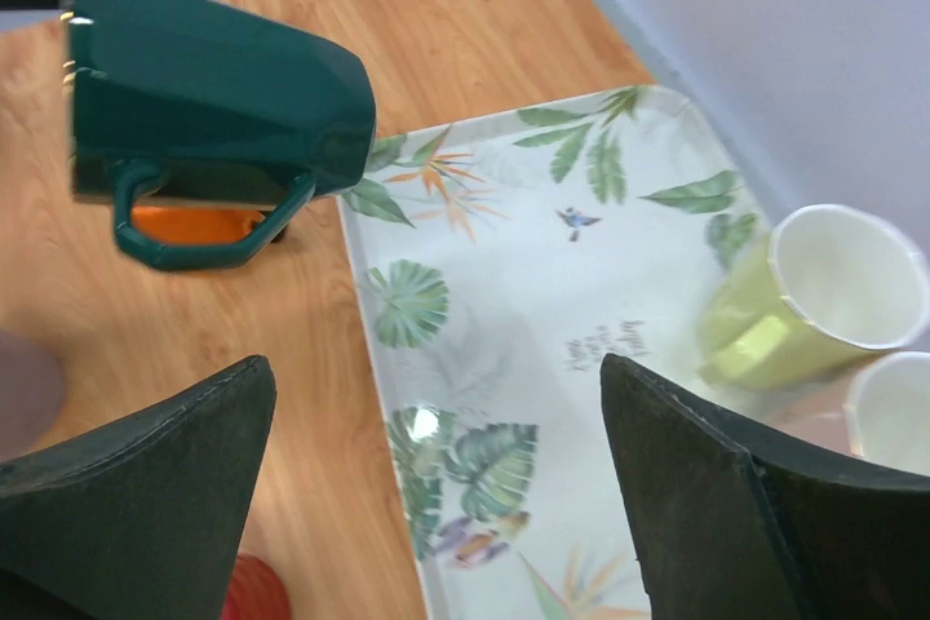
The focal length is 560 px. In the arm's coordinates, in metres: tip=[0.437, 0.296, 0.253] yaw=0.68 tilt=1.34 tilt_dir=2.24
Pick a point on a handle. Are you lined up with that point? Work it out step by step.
Handle: pixel (137, 175)
Where the gripper would land if lowered straight down: (412, 492)
Gap right in the image ≈ -0.093 m
Gap up in the image ≈ 0.069 m
Image right, in the arm's axes = (cos(yaw), sin(yaw)) = (cos(0.68), sin(0.68)) = (0.778, 0.629)
Image up, in the arm's axes = (-sin(yaw), cos(yaw)) = (-0.629, 0.778)
Move = gap right × image right + gap up × image up = -0.093 × (0.778, 0.629) + 0.069 × (-0.629, 0.778) = (-0.116, -0.005) m
New position = tip + move = (0.437, 0.296) + (-0.116, -0.005) = (0.321, 0.291) m
Distance to move = √((-0.116)² + (-0.005)²) = 0.116 m
Lined up (within 0.02 m)? 0.116 ≥ 0.02, so no
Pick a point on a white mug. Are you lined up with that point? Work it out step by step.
White mug: pixel (902, 413)
Where the gripper would land if lowered straight down: (412, 492)
Gap right in the image ≈ 0.241 m
Gap up in the image ≈ 0.024 m
Image right, in the arm's axes = (cos(yaw), sin(yaw)) = (cos(0.68), sin(0.68)) = (0.778, 0.629)
Image up, in the arm's axes = (-sin(yaw), cos(yaw)) = (-0.629, 0.778)
Move = gap right × image right + gap up × image up = 0.241 × (0.778, 0.629) + 0.024 × (-0.629, 0.778) = (0.172, 0.170) m
New position = tip + move = (0.437, 0.296) + (0.172, 0.170) = (0.609, 0.466) m
Distance to move = √(0.172² + 0.170²) = 0.242 m
Lined up (within 0.02 m)? 0.242 ≥ 0.02, so no
